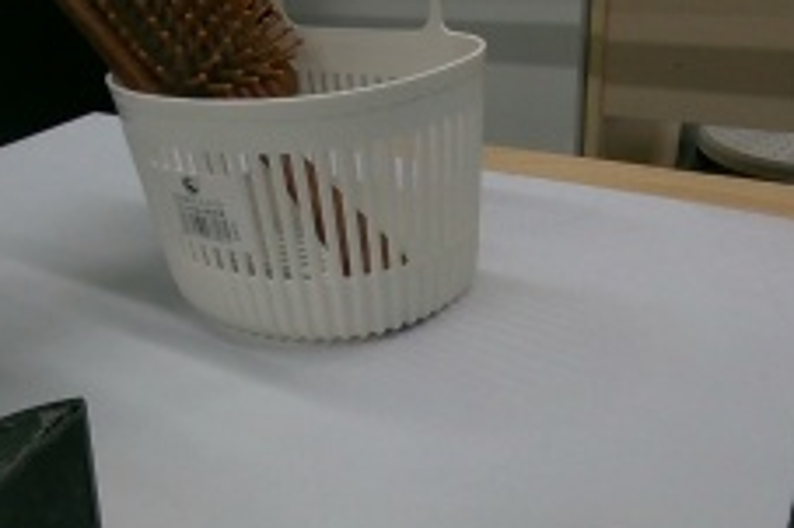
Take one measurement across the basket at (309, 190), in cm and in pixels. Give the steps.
True span: about 14.2 cm
Opposite edges: (158, 238), (480, 120)
Apparent span = sqrt((480 - 158)^2 + (238 - 120)^2) = 343 px
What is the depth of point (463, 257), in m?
0.324
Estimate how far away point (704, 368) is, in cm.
27.9
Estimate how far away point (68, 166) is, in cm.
54.7
